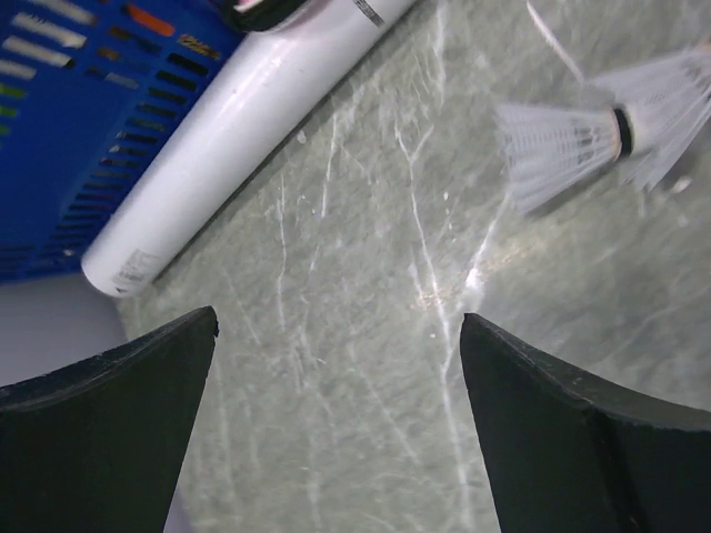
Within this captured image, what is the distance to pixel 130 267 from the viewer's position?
403mm

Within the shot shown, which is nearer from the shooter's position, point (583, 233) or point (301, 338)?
point (583, 233)

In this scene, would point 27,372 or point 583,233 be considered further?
point 27,372

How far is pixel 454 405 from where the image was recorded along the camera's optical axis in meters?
0.29

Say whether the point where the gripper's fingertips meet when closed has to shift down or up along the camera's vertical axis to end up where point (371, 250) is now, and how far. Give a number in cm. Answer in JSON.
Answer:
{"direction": "up", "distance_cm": 3.2}

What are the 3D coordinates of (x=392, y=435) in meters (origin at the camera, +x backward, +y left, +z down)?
(-0.319, -0.028, 0.123)

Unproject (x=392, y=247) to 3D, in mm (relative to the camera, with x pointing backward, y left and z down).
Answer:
(-314, -28, -16)

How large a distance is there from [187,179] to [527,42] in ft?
0.85

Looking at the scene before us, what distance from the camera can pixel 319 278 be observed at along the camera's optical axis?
13.79 inches

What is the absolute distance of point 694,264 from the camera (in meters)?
0.22

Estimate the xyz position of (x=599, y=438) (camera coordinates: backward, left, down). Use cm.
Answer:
(-6.5, -3.7, 2.5)

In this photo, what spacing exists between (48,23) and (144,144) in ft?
0.41

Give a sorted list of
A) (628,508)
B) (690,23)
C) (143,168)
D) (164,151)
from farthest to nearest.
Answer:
(143,168) → (164,151) → (690,23) → (628,508)

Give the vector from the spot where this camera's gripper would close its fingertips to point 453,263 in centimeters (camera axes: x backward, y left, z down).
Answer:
(-14.1, -7.2, -2.1)

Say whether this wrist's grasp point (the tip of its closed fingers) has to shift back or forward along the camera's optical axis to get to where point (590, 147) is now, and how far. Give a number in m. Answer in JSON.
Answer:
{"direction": "forward", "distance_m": 0.069}

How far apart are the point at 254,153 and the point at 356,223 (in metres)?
0.10

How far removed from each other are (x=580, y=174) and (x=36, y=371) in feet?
1.74

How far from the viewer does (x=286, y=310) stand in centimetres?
37.1

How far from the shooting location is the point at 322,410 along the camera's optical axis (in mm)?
354

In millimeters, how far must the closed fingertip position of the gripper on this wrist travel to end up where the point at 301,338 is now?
220

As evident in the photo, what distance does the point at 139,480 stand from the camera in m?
0.10

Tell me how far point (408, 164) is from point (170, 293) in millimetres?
293

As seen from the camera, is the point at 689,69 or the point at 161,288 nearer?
the point at 689,69

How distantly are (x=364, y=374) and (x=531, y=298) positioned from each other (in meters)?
0.14

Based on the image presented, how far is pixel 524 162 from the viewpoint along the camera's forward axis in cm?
22.6

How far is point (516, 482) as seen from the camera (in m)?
0.10

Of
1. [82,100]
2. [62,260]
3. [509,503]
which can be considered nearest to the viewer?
[509,503]
